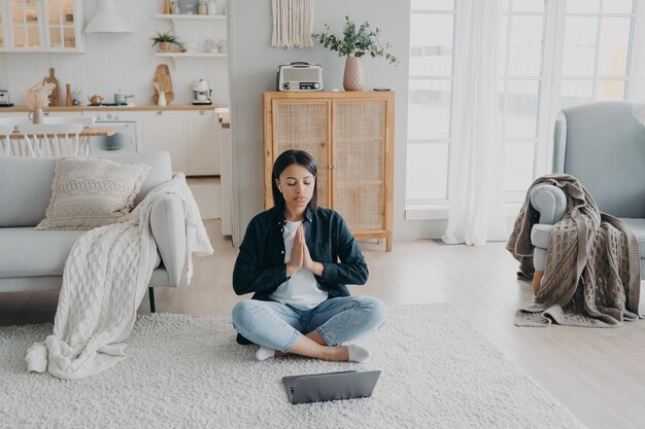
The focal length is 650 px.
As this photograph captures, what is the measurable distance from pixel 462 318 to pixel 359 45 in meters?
2.00

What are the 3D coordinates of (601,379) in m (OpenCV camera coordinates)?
(1.05, 0.62, 2.45)

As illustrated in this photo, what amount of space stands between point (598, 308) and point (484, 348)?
0.80m

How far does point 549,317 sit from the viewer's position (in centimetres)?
310

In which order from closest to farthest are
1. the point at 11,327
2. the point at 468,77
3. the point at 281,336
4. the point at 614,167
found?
the point at 281,336 → the point at 11,327 → the point at 614,167 → the point at 468,77

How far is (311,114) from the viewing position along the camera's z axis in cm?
421

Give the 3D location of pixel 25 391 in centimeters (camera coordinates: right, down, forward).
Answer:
(-105, 63, 230)

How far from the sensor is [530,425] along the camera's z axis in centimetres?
207

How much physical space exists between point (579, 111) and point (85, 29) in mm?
5550

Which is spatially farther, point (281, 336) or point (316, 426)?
point (281, 336)

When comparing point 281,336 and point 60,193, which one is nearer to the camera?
point 281,336

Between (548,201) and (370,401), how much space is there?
5.54ft

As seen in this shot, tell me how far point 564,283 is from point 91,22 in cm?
595

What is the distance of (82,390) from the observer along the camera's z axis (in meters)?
2.32

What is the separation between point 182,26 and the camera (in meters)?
7.55

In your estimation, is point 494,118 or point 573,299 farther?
point 494,118

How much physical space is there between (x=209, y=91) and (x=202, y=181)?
1127 millimetres

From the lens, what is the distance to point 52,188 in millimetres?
3301

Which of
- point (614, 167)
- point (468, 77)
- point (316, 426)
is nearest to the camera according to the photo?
point (316, 426)

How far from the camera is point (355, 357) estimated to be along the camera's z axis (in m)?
2.53

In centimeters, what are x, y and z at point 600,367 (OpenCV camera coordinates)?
(109, 60, 256)

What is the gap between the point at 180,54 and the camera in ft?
24.2

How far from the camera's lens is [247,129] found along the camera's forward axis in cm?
443
